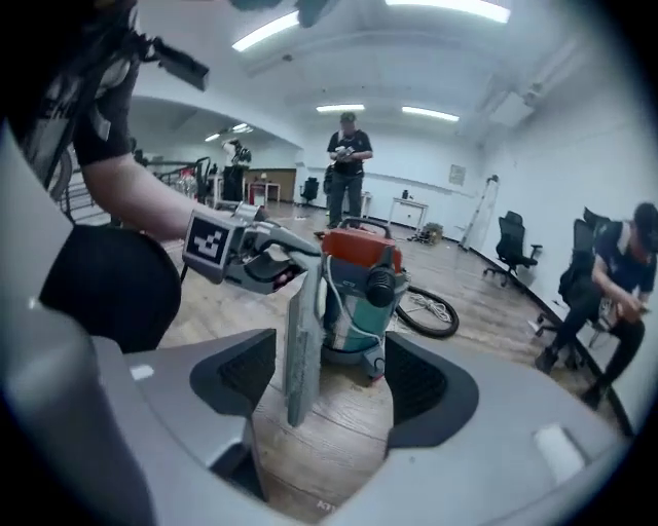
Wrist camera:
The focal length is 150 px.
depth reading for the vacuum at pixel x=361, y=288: 0.3 meters
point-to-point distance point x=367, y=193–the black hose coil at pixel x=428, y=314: 4.5 meters
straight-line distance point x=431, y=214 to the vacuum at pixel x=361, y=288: 5.3 meters
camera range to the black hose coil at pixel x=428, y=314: 0.8 meters
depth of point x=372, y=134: 4.1 meters
